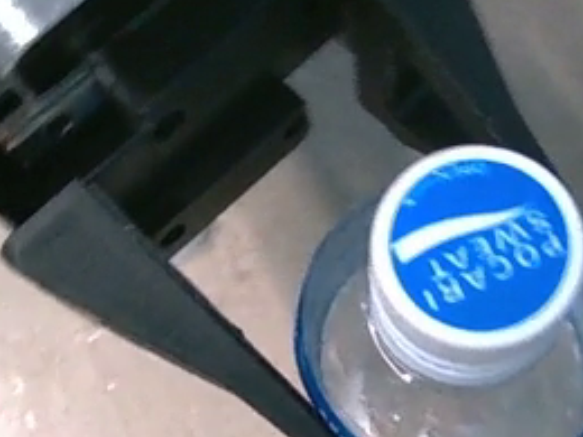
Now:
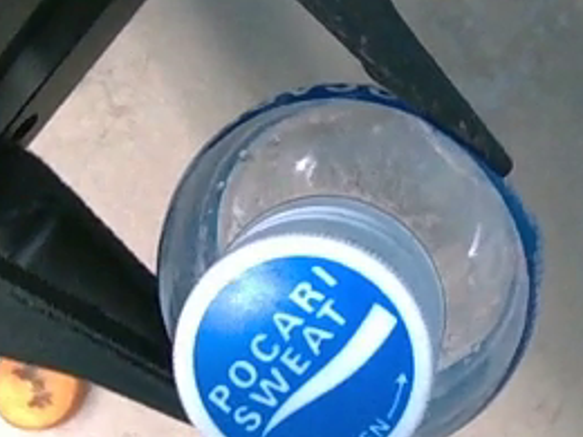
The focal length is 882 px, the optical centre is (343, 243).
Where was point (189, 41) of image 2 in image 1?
[318, 211]
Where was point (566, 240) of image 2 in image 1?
out of view
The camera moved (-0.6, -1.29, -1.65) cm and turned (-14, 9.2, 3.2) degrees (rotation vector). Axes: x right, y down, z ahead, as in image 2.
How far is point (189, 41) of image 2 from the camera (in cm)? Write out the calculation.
Same point in image 1: (318, 211)
Lens distortion: small
With the camera's turn undone = (318, 211) rotated by (14, -9.2, -3.2) degrees = (162, -9)
Parallax in y = -9 - 41 = -50 px
Pixels from centre = -9 - 243 = -252 px
Depth = (focal length × move down - pixels from centre × move ahead) / parallax = (882 × (-1.29) - (-252) × (-1.65)) / (-50) = (-1137.78 - 415.8) / (-50) = -1553.58 / (-50) = 31.1 cm
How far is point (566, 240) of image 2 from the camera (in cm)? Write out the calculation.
Same point in image 1: out of view, so can't triangulate
Estimated depth ≈ 32.0 cm
